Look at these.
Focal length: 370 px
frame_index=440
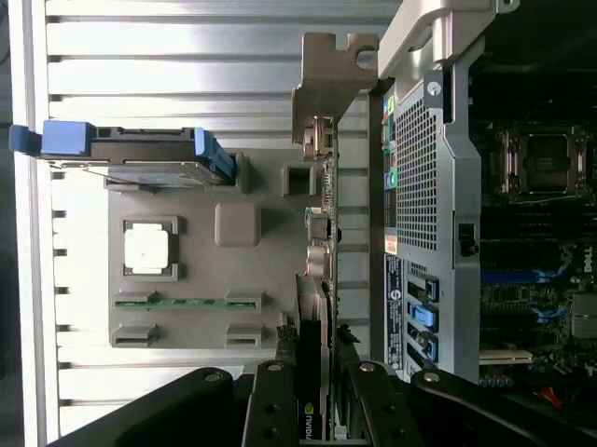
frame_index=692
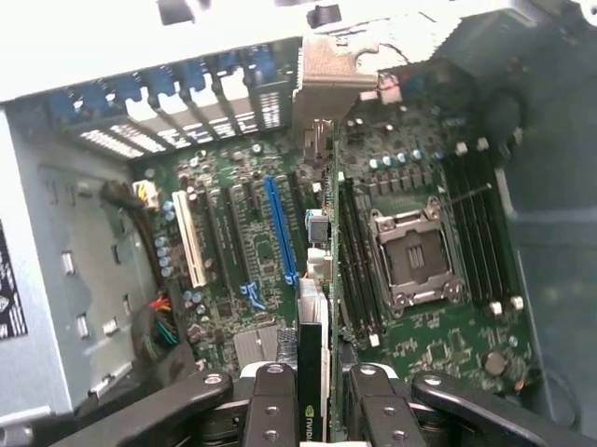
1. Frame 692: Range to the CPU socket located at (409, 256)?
around 33.9 centimeters
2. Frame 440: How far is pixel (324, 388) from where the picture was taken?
around 12.8 centimeters
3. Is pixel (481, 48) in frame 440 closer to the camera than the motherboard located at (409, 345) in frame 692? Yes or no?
yes
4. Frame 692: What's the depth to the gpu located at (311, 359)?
around 12.3 centimeters
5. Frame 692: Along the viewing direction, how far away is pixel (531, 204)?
around 30.7 centimeters
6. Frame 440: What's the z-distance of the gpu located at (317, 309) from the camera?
around 14.1 centimeters
